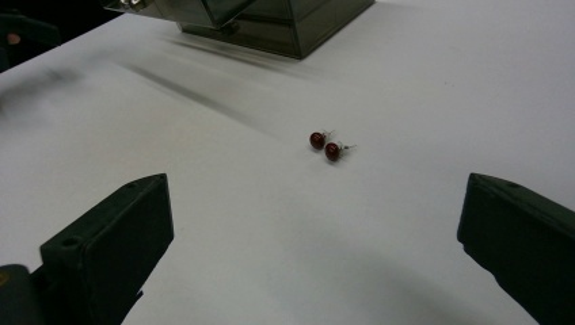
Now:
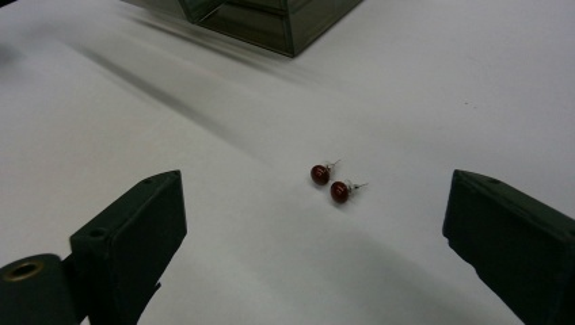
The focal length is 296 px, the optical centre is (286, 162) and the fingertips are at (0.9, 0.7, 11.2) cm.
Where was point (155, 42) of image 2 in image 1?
[188, 57]
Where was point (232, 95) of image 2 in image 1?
[250, 90]
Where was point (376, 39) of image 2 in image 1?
[372, 41]
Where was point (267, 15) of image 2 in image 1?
[278, 25]
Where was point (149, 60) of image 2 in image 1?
[184, 70]
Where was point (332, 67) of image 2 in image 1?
[334, 64]
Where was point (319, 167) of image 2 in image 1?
[316, 133]
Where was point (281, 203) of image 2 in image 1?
[285, 164]
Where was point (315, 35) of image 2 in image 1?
[319, 41]
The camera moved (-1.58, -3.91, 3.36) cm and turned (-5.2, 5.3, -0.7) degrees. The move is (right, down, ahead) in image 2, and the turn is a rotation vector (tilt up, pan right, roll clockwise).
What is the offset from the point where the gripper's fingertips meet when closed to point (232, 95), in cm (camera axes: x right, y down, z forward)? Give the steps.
In image 1: (250, 90)
Lens distortion: small
Corrected for the turn = (250, 90) rotated by (5.2, -5.3, 0.7) degrees = (222, 59)
Parallax in y = 59 - 95 = -36 px
Pixels from centre = 59 - 162 = -103 px
Depth = (focal length * move down - pixels from centre * move ahead) / parallax = (296 * (-3.91) - (-103) * 3.36) / (-36) = (-1157.36 - (-346.08)) / (-36) = -811.28 / (-36) = 22.5 cm
Right of the camera = (x - centre x) * depth / focal length = (232 - 286) * 22.5 / 296 = -4.1 cm
Down from the camera = (y - centre y) * depth / focal length = (95 - 162) * 22.5 / 296 = -5.1 cm
From the fingertips = (right, down, depth) - fingertips = (-4.1, -5.1, 22.5) - (0.9, 0.7, 11.2) = (-5.0, -5.8, 11.3) cm
If I closed now, would that point be between the fingertips? no
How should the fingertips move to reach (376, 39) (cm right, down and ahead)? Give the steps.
In image 1: (372, 41)
Lens distortion: small
Corrected for the turn = (372, 41) rotated by (5.2, -5.3, 0.7) degrees = (348, 13)
Parallax in x = 348 - 376 = -28 px
Pixels from centre = 348 - 286 = 62 px
Depth = (focal length * move right - pixels from centre * move ahead) / parallax = (296 * (-1.58) - 62 * 3.36) / (-28) = (-467.68 - 208.32) / (-28) = -676 / (-28) = 24.1 cm
Right of the camera = (x - centre x) * depth / focal length = (376 - 286) * 24.1 / 296 = 7.3 cm
Down from the camera = (y - centre y) * depth / focal length = (39 - 162) * 24.1 / 296 = -10.0 cm
From the fingertips = (right, down, depth) - fingertips = (7.3, -10.0, 24.1) - (0.9, 0.7, 11.2) = (6.4, -10.7, 12.9) cm
If I closed now, would that point be between the fingertips? no
